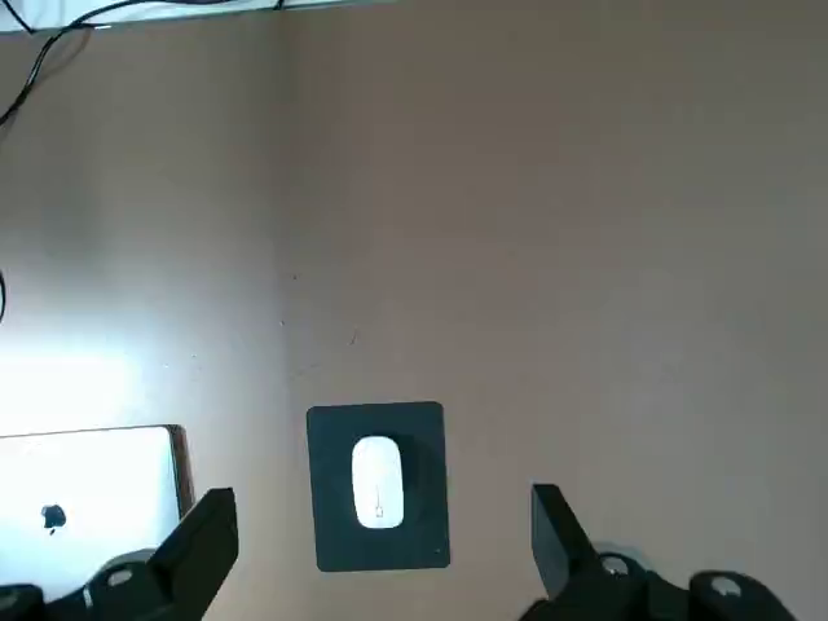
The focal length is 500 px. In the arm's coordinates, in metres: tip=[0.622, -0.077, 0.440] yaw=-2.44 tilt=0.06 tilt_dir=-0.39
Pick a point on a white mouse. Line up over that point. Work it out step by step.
White mouse: at (375, 465)
Where the gripper would land: (420, 337)
Gap right in the picture ~ -0.052 m
Gap up in the picture ~ -0.146 m
Picture right, in the arm's axes = (cos(yaw), sin(yaw)) = (cos(-2.44), sin(-2.44)) = (-0.764, -0.645)
Picture up, in the arm's axes = (-sin(yaw), cos(yaw)) = (0.645, -0.764)
Move = gap right * picture right + gap up * picture up = -0.052 * (-0.764, -0.645) + (-0.146) * (0.645, -0.764) = (-0.054, 0.145) m
Goal = tip + move = (0.622, -0.077) + (-0.054, 0.145) = (0.568, 0.068) m
Distance to move = sqrt((-0.054)**2 + 0.145**2) = 0.155 m
Lined up to begin with (within 0.02 m)? 0.155 >= 0.02, so no
